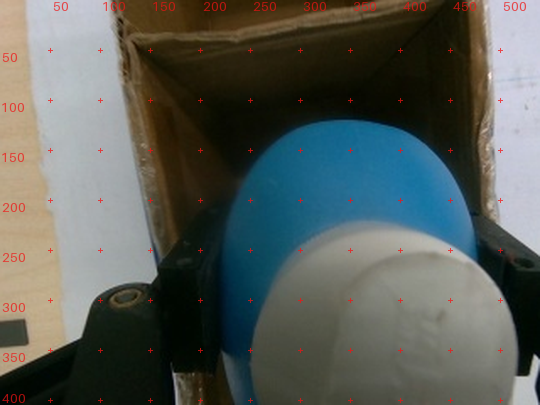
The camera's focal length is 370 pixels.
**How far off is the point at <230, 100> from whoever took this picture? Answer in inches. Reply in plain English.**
The point at <230, 100> appears at a camera distance of 7.8 in.

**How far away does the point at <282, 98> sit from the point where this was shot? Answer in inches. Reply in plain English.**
Along the camera's viewing axis, the point at <282, 98> is 8.4 in out.

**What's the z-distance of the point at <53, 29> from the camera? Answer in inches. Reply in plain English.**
The point at <53, 29> appears at a camera distance of 10.8 in.

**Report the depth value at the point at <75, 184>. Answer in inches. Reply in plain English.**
The point at <75, 184> appears at a camera distance of 11.2 in.

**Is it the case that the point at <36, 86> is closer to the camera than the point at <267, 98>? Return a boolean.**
False

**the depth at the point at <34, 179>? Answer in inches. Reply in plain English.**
The point at <34, 179> lies at roughly 11.4 in from the camera.

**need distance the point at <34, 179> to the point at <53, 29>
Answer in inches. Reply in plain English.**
The 3D distance between the point at <34, 179> and the point at <53, 29> comes to 4.3 in.

